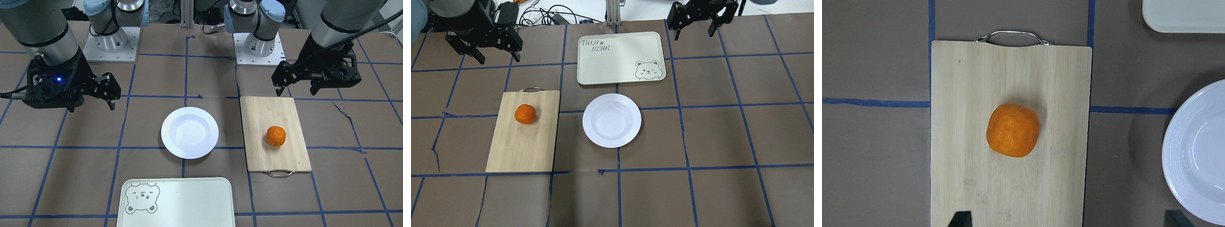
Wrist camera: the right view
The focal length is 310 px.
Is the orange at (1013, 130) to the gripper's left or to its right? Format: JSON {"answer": "left"}
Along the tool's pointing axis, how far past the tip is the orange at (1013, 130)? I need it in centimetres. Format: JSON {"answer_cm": 25.5}
